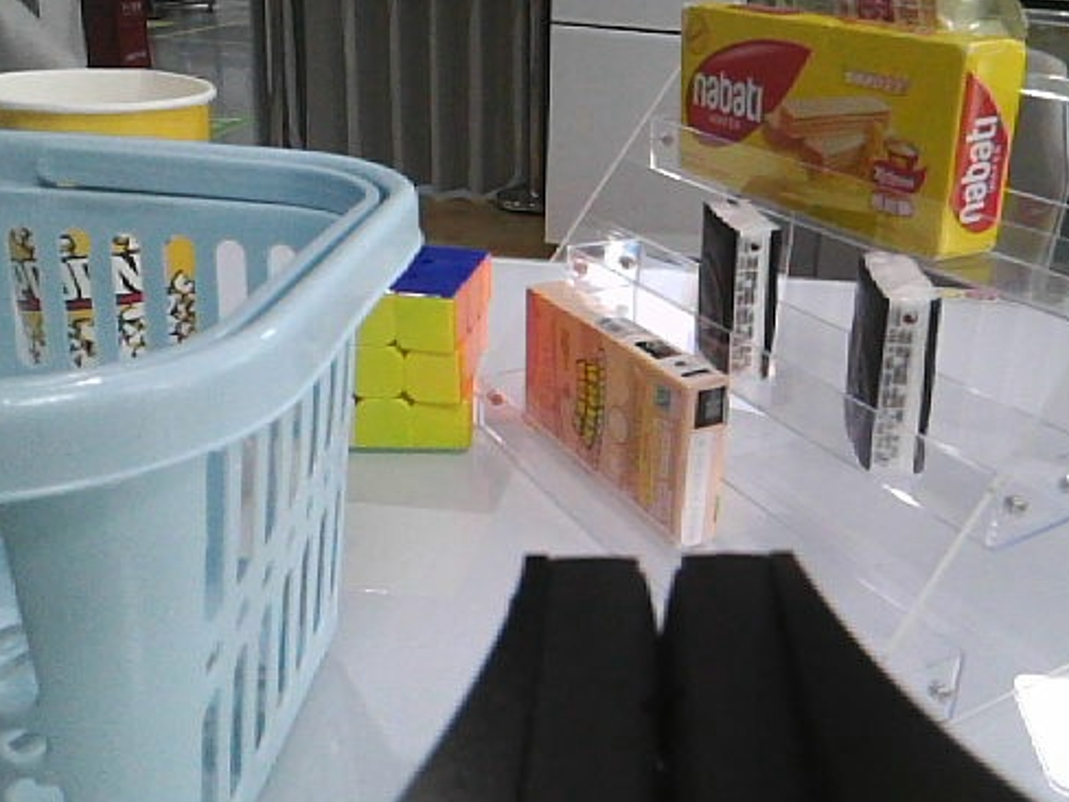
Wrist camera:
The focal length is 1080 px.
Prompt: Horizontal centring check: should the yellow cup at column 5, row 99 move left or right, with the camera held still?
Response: right

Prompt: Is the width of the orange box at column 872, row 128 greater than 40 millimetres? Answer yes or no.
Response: yes

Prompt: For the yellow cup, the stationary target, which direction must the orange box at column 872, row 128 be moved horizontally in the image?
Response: left

